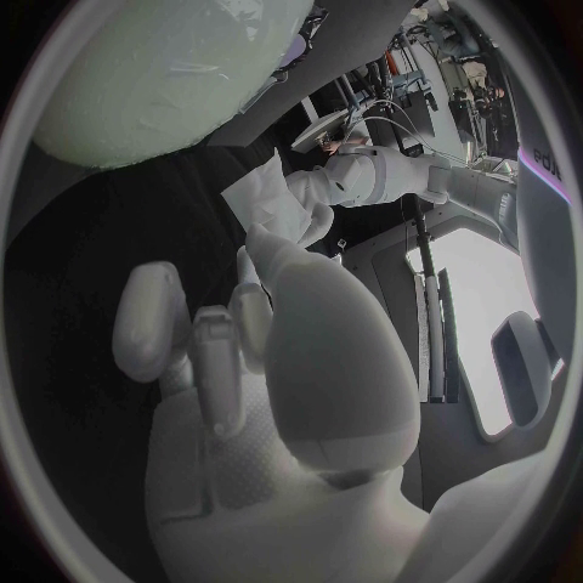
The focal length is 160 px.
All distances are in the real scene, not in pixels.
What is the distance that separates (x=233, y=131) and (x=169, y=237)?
1.201 ft

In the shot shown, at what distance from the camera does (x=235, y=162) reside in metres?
0.99

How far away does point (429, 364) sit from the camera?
0.38m

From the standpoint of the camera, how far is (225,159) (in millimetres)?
892

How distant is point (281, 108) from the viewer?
0.42m

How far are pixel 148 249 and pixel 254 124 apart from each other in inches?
18.78

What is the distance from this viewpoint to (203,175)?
69.3 centimetres

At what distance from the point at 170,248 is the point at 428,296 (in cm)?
92.4

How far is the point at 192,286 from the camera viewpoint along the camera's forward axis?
0.55 meters

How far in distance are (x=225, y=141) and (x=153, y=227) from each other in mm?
335

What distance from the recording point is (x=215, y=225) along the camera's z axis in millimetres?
722

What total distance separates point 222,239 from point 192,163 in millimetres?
360

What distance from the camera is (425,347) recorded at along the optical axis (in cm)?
40.1

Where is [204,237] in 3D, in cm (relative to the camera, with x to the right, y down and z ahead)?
(-36.1, -18.7, 64.5)

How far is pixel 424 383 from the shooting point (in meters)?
0.37

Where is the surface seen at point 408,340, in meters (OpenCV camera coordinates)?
(1.115, 0.368, 1.231)

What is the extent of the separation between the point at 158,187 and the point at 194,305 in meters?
0.40

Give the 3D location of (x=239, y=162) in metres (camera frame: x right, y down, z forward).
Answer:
(-0.357, -0.776, 1.054)
